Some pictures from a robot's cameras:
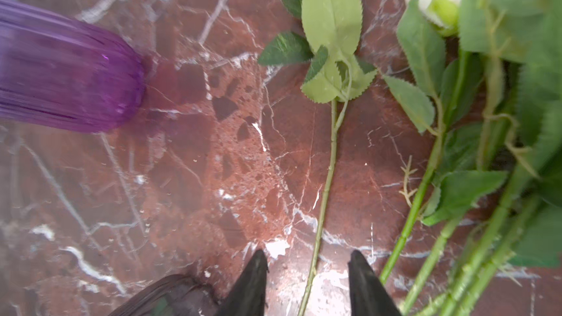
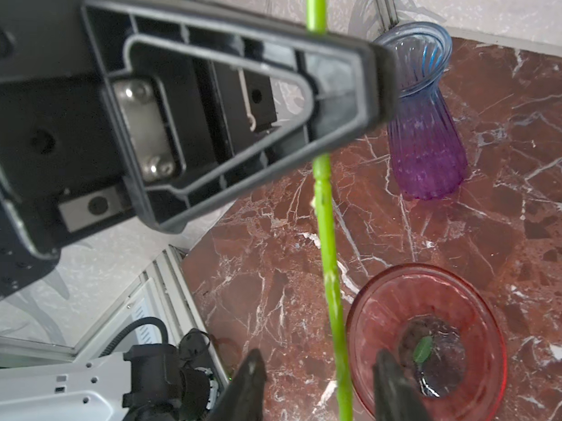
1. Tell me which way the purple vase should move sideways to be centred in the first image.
right
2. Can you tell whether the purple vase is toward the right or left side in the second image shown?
right
